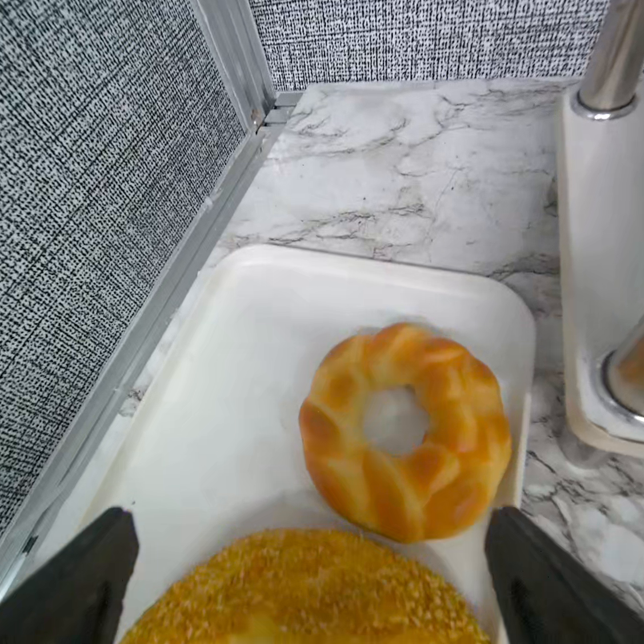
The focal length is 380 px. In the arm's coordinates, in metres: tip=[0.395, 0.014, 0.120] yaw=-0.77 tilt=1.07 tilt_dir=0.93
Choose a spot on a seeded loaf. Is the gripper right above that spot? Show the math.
Seeded loaf: pixel (299, 588)
Spot straight below the gripper: (345, 546)
Error right in the picture ≈ -0.016 m
Error up in the picture ≈ -0.013 m
Picture right, in the arm's axes = (cos(yaw), sin(yaw)) = (cos(-0.77), sin(-0.77)) = (0.718, -0.696)
Picture up, in the arm's axes = (-sin(yaw), cos(yaw)) = (0.696, 0.718)
Move = error right × picture right + error up × picture up = -0.016 × (0.718, -0.696) + (-0.013) × (0.696, 0.718) = (-0.021, 0.002) m
New position = tip + move = (0.395, 0.014) + (-0.021, 0.002) = (0.374, 0.016) m
Distance to move = √((-0.021)² + 0.002²) = 0.021 m
Lined up (within 0.02 m)? 0.021 ≥ 0.02, so no
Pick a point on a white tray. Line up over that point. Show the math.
White tray: pixel (218, 374)
Spot straight below the gripper: (345, 546)
Error right in the picture ≈ -0.085 m
Error up in the picture ≈ 0.096 m
Picture right, in the arm's axes = (cos(yaw), sin(yaw)) = (cos(-0.77), sin(-0.77)) = (0.718, -0.696)
Picture up, in the arm's axes = (-sin(yaw), cos(yaw)) = (0.696, 0.718)
Move = error right × picture right + error up × picture up = -0.085 × (0.718, -0.696) + 0.096 × (0.696, 0.718) = (0.006, 0.128) m
New position = tip + move = (0.395, 0.014) + (0.006, 0.128) = (0.401, 0.142) m
Distance to move = √(0.006² + 0.128²) = 0.128 m
Lined up to begin with (within 0.02 m)? 0.128 ≥ 0.02, so no
